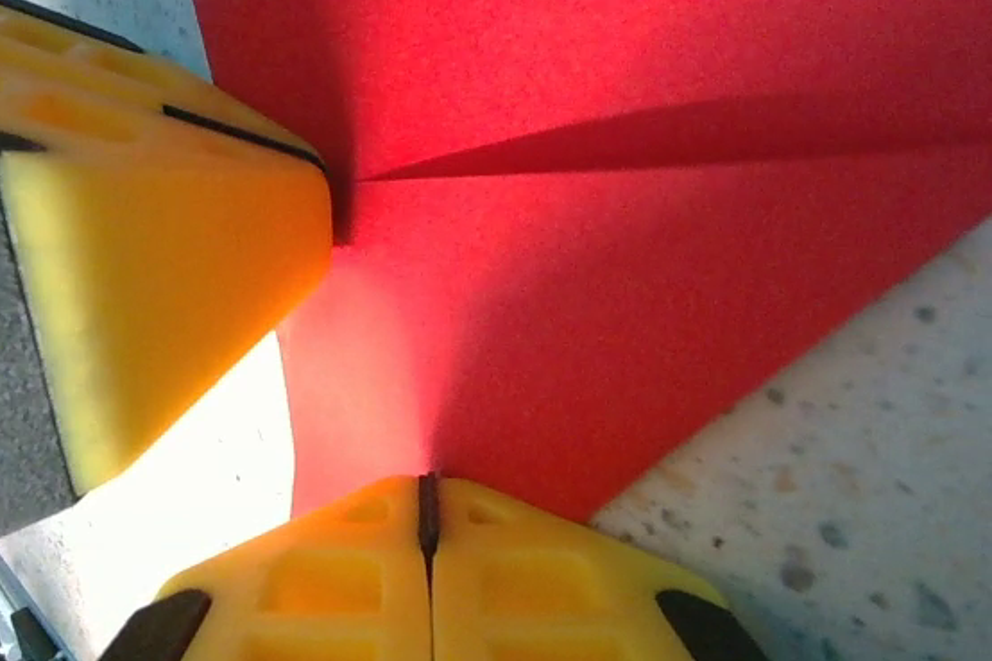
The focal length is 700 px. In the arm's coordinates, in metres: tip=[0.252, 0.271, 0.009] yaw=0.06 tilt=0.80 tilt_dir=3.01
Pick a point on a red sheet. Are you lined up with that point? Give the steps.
Red sheet: at (656, 15)
Going straight down, the gripper lands at: (435, 514)
Offset right in the picture ≈ 0.026 m
Offset up in the picture ≈ 0.063 m
Picture right, in the arm's axes = (cos(yaw), sin(yaw)) = (cos(0.06), sin(0.06)) = (0.998, 0.060)
Picture up, in the arm's axes = (-sin(yaw), cos(yaw)) = (-0.060, 0.998)
Move = offset right * picture right + offset up * picture up = 0.026 * (0.998, 0.060) + 0.063 * (-0.060, 0.998) = (0.022, 0.064) m
New position = tip + move = (0.252, 0.271) + (0.022, 0.064) = (0.274, 0.335) m
Distance to move = sqrt(0.022^2 + 0.064^2) = 0.068 m
Lined up (within 0.02 m)? 0.068 >= 0.02, so no
